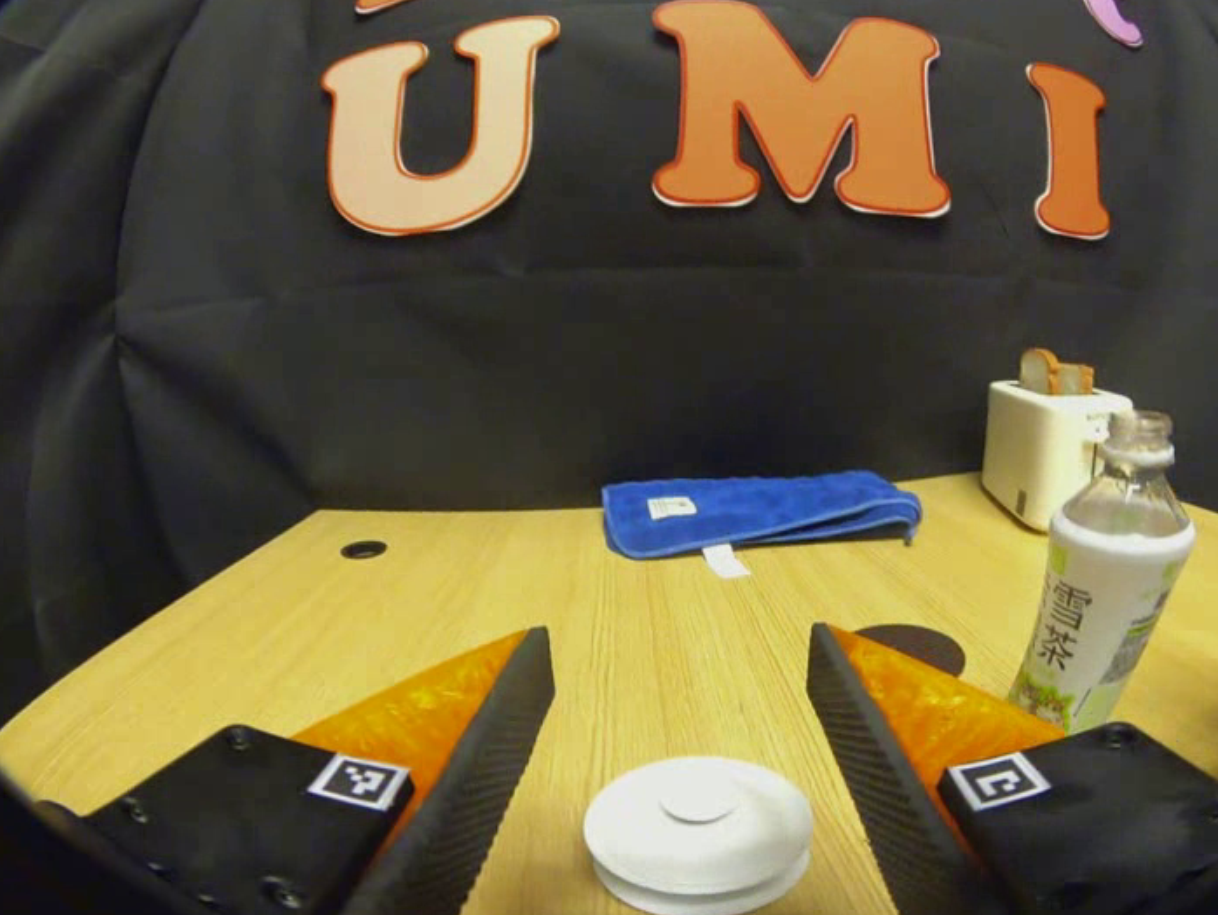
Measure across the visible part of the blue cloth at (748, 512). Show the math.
Actual span ≈ 33.9 cm
Edge pixels: (606, 522), (918, 502)
Span in pixels = sqrt((918 - 606)^2 + (522 - 502)^2) = 313 px
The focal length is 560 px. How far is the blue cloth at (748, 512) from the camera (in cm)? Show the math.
Depth = focal length * actual span / span in pixels = 560 * 33.9 / 313 = 60.7 cm
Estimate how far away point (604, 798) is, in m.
0.168
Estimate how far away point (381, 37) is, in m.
0.502
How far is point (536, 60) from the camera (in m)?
0.541
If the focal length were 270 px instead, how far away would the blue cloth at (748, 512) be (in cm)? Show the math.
Depth = focal length * actual span / span in pixels = 270 * 33.9 / 313 = 29.2 cm
